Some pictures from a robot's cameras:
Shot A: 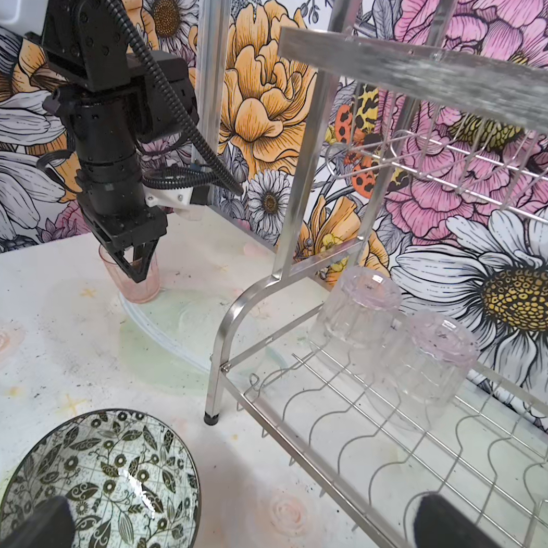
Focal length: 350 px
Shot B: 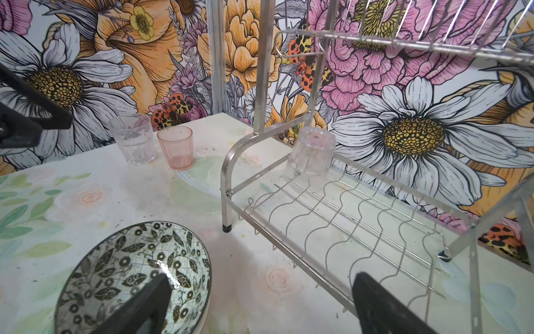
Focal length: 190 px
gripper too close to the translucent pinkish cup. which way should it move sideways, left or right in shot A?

right

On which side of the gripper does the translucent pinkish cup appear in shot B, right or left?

left

